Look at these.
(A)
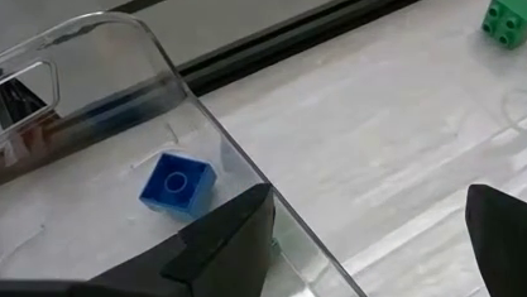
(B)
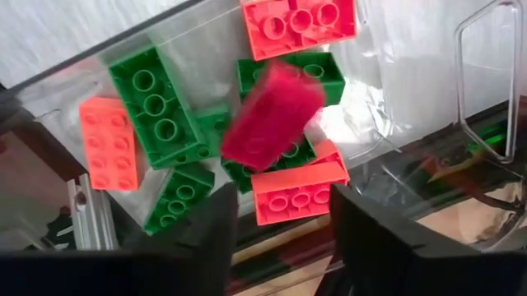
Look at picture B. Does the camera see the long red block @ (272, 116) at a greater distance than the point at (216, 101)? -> no
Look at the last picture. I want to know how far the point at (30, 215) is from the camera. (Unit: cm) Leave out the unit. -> 23.1
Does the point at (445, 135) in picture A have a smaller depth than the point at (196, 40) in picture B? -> no
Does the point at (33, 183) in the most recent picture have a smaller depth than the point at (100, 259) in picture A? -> yes
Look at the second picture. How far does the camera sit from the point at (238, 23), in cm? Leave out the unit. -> 17.8
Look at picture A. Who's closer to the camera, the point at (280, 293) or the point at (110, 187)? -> point at (280, 293)
